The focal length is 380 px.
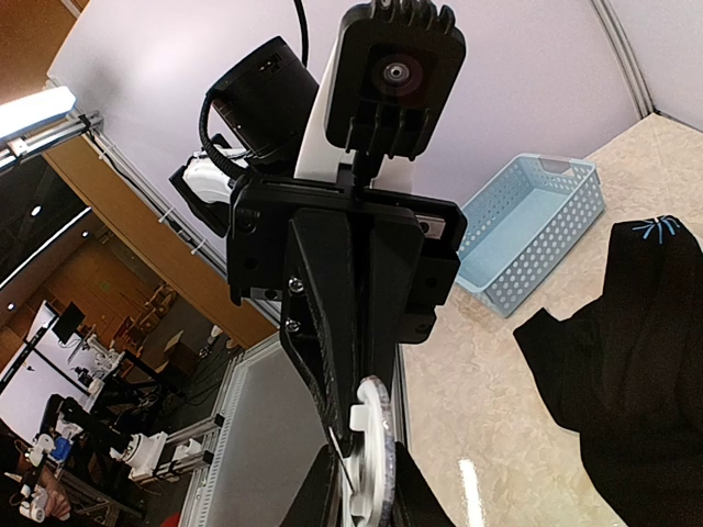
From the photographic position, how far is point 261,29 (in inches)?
22.83

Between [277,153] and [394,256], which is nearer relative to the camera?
[394,256]

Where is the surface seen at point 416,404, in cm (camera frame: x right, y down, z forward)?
(9.3, 20.8, 52.5)

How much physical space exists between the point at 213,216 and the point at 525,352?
0.457 meters

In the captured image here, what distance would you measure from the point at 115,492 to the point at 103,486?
0.115 meters

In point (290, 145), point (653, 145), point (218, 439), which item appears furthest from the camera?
point (218, 439)

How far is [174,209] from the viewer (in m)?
0.780

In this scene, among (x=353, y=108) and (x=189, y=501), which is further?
(x=189, y=501)

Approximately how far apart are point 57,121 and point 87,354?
9.819 feet

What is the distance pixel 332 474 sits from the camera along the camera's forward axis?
0.250 ft

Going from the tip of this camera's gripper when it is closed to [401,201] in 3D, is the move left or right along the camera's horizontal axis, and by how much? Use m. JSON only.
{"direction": "right", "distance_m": 0.019}

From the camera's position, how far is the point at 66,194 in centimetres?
391.8

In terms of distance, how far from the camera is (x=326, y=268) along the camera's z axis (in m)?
0.117

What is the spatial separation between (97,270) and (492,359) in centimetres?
533.2

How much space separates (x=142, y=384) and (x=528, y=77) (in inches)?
154.19

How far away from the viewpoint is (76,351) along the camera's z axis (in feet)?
8.761

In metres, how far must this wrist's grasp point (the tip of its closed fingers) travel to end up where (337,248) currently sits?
0.065

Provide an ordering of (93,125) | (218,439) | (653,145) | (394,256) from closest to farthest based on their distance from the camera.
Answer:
1. (394,256)
2. (653,145)
3. (93,125)
4. (218,439)

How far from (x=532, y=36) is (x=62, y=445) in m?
3.541

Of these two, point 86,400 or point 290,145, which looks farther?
point 86,400

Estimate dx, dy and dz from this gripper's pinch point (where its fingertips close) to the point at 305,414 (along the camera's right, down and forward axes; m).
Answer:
(-0.094, 0.233, 0.579)

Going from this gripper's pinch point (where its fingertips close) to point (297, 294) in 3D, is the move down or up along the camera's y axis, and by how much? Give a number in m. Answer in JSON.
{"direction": "up", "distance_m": 0.041}

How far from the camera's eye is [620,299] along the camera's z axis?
28.0cm

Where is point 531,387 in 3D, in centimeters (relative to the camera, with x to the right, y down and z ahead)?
(22.3, 15.5, 42.0)

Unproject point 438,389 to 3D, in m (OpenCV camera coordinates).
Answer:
(0.124, 0.184, 0.522)

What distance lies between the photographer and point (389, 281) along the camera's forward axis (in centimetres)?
12.0

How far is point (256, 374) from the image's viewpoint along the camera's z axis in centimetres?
90.2
